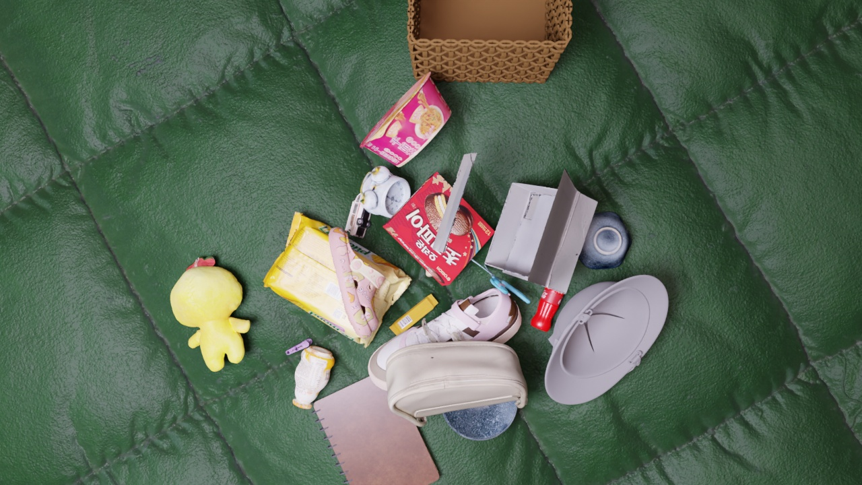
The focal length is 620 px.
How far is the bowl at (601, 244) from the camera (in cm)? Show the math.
Edge pixels: (604, 211), (604, 269)
Real size ≈ 10.4 cm
Apparent size = 269 - 211 = 58 px
Distance = focal length · real size / apparent size = 620 · 10.4 / 58 = 111.2 cm
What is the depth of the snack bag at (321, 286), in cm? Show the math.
Edge pixels: (292, 218), (406, 289)
Real size ≈ 24.5 cm
Apparent size = √((406 - 292)² + (289 - 218)²) = 134 px
Distance = focal length · real size / apparent size = 620 · 24.5 / 134 = 113.4 cm
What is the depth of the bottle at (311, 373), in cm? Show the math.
Edge pixels: (320, 347), (300, 408)
Real size ≈ 11.8 cm
Apparent size = √((320 - 300)² + (408 - 347)²) = 64 px
Distance = focal length · real size / apparent size = 620 · 11.8 / 64 = 114.3 cm
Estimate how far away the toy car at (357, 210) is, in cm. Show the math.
Edge pixels: (362, 189), (349, 236)
Real size ≈ 8.9 cm
Apparent size = √((362 - 349)² + (236 - 189)²) = 49 px
Distance = focal length · real size / apparent size = 620 · 8.9 / 49 = 112.6 cm
